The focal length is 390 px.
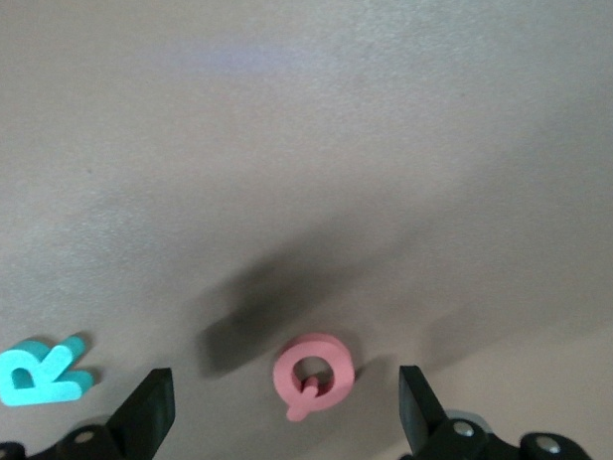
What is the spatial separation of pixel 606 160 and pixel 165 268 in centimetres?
17.6

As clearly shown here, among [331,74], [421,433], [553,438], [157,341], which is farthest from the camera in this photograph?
[157,341]

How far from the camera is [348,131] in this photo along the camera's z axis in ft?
0.47

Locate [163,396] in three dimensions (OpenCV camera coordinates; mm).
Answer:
(-52, 61, 140)

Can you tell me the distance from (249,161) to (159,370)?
0.09 meters

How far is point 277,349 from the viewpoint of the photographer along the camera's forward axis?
16.2cm

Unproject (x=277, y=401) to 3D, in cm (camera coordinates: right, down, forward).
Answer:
(-1.3, 7.5, 16.7)

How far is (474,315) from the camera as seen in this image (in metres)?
0.16

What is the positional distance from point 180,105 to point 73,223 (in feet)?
0.21

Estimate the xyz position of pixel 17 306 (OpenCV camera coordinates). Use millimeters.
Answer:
(-119, 31, 158)

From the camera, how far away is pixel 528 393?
0.544 ft

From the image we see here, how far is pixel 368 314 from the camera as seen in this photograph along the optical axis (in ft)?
0.52

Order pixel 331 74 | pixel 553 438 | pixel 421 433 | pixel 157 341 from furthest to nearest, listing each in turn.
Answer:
1. pixel 157 341
2. pixel 331 74
3. pixel 421 433
4. pixel 553 438

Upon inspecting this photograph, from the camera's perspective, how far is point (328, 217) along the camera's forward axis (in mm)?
149

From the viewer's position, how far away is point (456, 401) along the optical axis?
0.17 metres

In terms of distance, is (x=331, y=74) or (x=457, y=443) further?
(x=331, y=74)

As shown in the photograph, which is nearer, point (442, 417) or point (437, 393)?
point (442, 417)

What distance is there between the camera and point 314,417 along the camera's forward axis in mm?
169

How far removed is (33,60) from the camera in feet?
0.45

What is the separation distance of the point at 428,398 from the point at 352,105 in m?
0.10

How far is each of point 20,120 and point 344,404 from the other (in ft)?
0.56

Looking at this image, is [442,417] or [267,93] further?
[267,93]

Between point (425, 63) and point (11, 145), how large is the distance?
15.6cm
